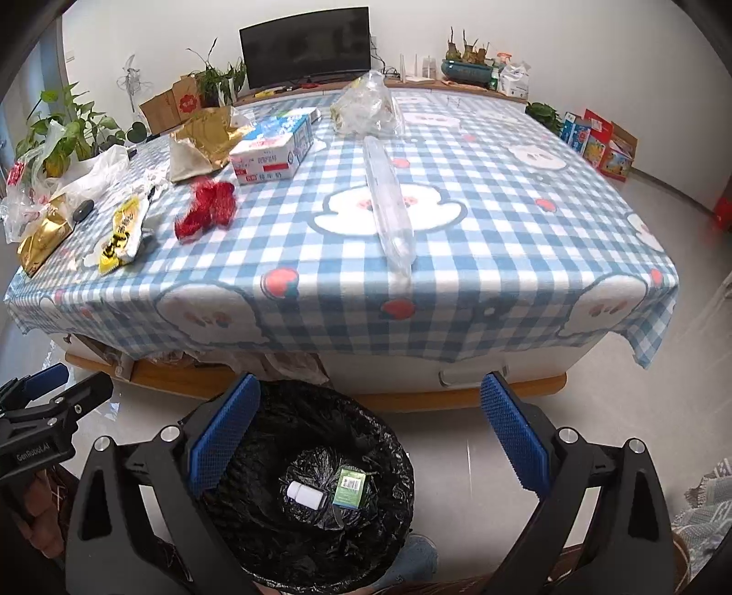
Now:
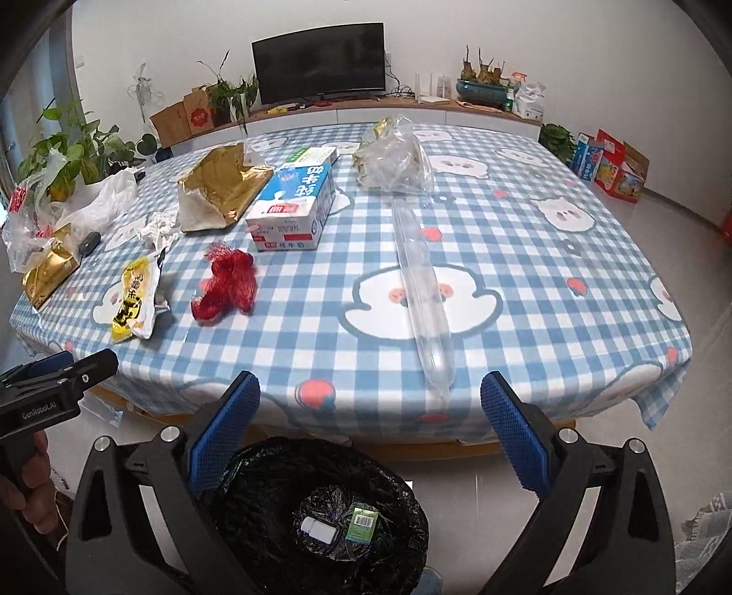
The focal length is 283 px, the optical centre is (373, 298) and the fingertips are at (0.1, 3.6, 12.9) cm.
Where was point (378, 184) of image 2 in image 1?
[352, 128]
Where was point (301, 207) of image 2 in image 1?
[279, 140]
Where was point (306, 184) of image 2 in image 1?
[285, 127]
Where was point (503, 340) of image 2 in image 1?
[467, 236]
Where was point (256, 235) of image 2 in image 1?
[238, 168]
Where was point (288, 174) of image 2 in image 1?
[270, 122]
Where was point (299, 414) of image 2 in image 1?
[266, 310]
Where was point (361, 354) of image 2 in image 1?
[326, 246]
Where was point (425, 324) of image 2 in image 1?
[389, 221]
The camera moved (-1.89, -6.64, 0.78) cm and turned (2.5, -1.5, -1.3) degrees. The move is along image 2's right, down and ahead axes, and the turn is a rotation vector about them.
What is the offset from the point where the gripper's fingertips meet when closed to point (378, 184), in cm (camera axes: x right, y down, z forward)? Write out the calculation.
In image 1: (352, 128)
Lens distortion: too large to triangulate
Depth ~ 30.4 cm
Right of the camera ~ 0.6 cm
Down from the camera ~ -13.0 cm
Offset = (right, down, depth) - fingertips = (0.6, -13.0, 30.4) - (0.1, 3.6, 12.9) = (0.5, -16.6, 17.5) cm
Between the fingers? no
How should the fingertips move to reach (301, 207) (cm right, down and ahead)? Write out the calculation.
In image 1: (279, 140)
Lens distortion: too large to triangulate
Depth ~ 24.0 cm
Right of the camera ~ -6.5 cm
Down from the camera ~ -8.2 cm
Offset = (right, down, depth) - fingertips = (-6.5, -8.2, 24.0) - (0.1, 3.6, 12.9) = (-6.6, -11.8, 11.1) cm
Between the fingers? no
